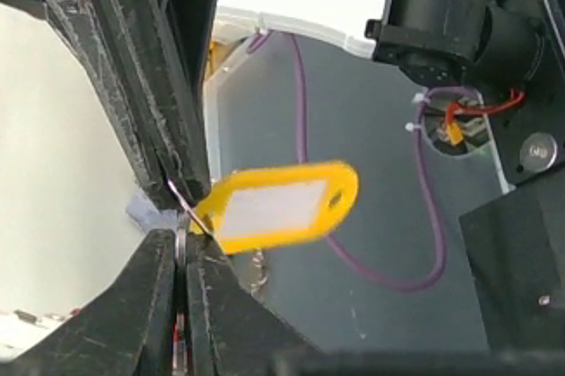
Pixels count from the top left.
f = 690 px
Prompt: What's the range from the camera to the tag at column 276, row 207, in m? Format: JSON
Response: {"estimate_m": 0.147}

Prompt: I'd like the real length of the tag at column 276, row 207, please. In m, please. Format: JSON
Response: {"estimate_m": 0.036}

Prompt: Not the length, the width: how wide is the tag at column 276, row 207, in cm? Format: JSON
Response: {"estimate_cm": 1.7}

